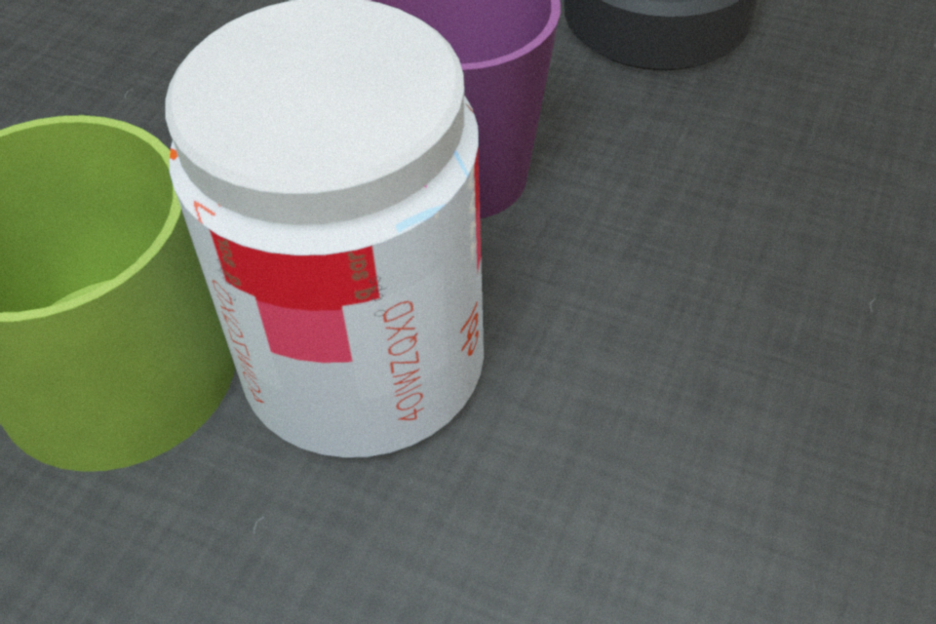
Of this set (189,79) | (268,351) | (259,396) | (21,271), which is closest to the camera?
(189,79)

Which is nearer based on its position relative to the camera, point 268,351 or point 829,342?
point 268,351

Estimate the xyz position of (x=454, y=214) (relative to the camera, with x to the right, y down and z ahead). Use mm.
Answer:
(-3, -26, 279)

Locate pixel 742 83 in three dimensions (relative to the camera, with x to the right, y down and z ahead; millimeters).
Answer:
(119, -99, 456)

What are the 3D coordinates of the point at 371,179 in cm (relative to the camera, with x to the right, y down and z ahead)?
(-2.3, -3.2, 25.1)

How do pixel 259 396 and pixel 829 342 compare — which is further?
pixel 829 342

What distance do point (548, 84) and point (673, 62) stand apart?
54 millimetres

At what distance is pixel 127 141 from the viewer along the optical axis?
333 mm

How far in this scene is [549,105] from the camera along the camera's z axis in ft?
1.478

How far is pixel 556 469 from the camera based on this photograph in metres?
0.339

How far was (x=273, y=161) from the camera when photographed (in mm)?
254

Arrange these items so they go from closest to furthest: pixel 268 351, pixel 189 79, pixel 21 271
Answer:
pixel 189 79 → pixel 268 351 → pixel 21 271

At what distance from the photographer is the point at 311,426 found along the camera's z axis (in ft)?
1.070

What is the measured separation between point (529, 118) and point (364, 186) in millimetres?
140

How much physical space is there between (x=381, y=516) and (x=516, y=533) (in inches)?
1.68

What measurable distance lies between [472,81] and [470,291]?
7.7cm

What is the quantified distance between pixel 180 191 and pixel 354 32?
0.063 metres

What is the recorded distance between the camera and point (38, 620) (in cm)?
31.2

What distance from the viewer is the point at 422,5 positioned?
391mm

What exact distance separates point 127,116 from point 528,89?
19.2 cm

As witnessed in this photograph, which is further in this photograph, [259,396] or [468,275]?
[259,396]

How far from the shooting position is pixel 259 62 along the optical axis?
0.910 feet

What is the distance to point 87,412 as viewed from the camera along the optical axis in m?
0.318
